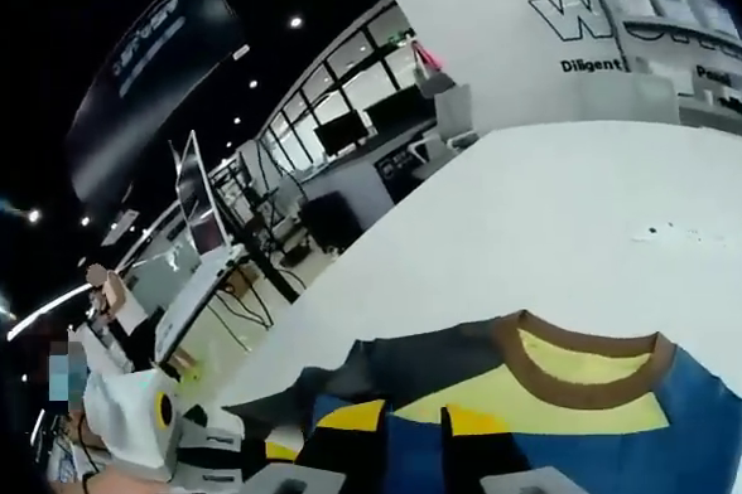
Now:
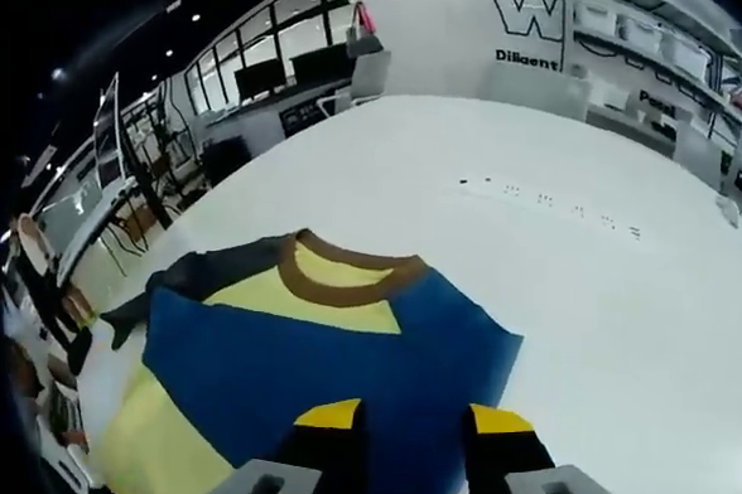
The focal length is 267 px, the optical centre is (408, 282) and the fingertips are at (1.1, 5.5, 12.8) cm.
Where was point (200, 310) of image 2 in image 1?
[407, 429]
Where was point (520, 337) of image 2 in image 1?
out of view
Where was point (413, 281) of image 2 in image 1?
[667, 364]
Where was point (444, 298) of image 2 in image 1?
[693, 375]
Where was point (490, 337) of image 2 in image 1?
[731, 408]
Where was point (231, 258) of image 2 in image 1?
[432, 356]
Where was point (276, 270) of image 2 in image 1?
[507, 370]
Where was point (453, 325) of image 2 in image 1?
[707, 404]
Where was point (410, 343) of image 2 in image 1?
[680, 434]
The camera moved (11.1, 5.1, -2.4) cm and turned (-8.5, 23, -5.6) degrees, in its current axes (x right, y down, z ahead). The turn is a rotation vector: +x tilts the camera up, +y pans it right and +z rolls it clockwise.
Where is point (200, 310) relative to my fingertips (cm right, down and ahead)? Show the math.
In image 1: (407, 429)
Lens distortion: too large to triangulate
Depth ≈ 19.6 cm
Right of the camera ≈ -19.8 cm
Down from the camera ≈ 2.7 cm
Offset = (right, down, depth) − fingertips = (-19.8, 2.7, 19.6) − (1.1, 5.5, 12.8) = (-20.9, -2.8, 6.8) cm
Between the fingers? no
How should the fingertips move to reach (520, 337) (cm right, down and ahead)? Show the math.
In image 1: out of view, so can't triangulate
Depth ≈ 16.6 cm
Right of the camera ≈ 7.6 cm
Down from the camera ≈ 3.7 cm
Offset = (right, down, depth) − fingertips = (7.6, 3.7, 16.6) − (1.1, 5.5, 12.8) = (6.5, -1.8, 3.8) cm
Between the fingers? no
